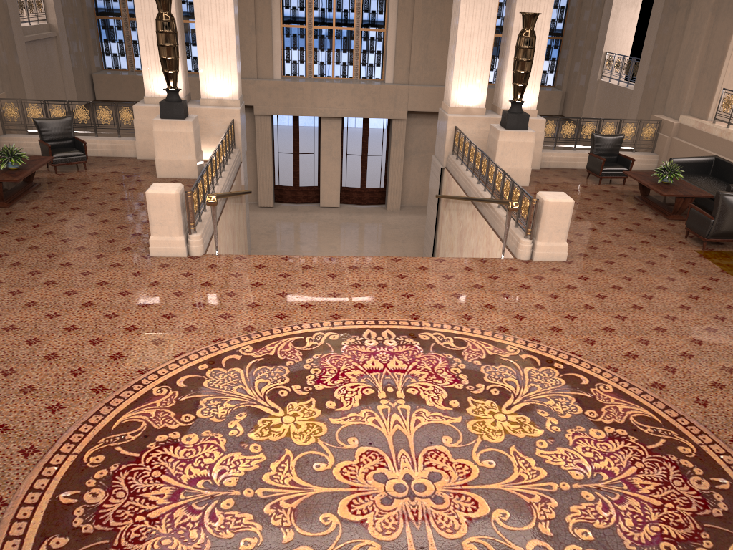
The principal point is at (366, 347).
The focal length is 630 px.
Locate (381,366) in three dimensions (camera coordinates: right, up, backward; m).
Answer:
(0.14, -0.17, -5.76)

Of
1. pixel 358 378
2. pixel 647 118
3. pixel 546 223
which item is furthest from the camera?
pixel 647 118

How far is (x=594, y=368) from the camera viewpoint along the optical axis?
19.3 ft

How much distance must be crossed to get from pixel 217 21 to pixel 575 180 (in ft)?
23.7

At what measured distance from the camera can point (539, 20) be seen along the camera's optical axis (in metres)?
11.7

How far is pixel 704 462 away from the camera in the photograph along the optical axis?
15.6 feet

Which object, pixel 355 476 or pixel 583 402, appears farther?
pixel 583 402

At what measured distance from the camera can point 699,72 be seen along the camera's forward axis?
12345mm

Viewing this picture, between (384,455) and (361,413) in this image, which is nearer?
(384,455)

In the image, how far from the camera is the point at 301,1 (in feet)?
57.9

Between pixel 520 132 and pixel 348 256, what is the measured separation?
4927 mm

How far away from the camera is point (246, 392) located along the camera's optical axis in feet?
17.3

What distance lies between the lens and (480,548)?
391 cm

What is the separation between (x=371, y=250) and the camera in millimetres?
16724

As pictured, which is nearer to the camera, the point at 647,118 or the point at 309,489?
the point at 309,489

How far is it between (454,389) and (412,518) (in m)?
1.64

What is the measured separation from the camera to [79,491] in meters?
4.18

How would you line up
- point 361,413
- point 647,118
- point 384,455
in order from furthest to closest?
1. point 647,118
2. point 361,413
3. point 384,455

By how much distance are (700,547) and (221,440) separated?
3.33 meters

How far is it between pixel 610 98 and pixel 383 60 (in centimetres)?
655

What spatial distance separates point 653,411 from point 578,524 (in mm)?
1694

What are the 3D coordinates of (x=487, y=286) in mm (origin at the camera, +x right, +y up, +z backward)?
(1425, 724, -7451)

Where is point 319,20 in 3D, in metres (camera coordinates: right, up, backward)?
(-1.33, 9.28, -17.91)
